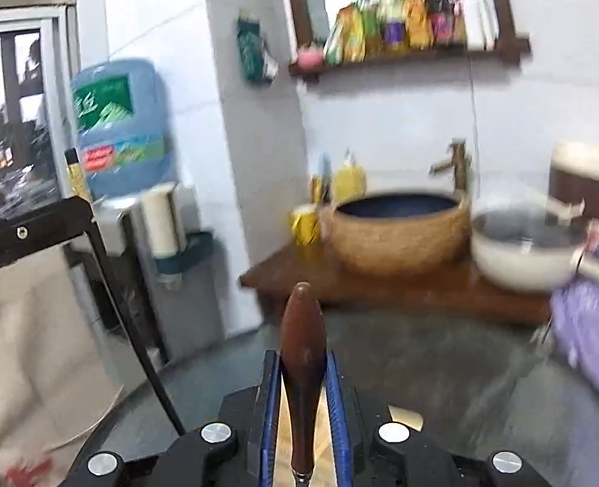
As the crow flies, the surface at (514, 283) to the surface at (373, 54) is 74.9 centimetres.
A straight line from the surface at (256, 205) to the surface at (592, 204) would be 91.6 centimetres long.
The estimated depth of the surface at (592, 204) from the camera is 68.2 centimetres.
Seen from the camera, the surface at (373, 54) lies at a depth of 99.7 centimetres.
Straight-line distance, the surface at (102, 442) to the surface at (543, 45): 138.0 centimetres.
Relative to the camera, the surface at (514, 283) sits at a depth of 68.5 centimetres.
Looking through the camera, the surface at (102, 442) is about 45.1 centimetres away.
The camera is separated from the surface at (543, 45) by 80.0 centimetres.
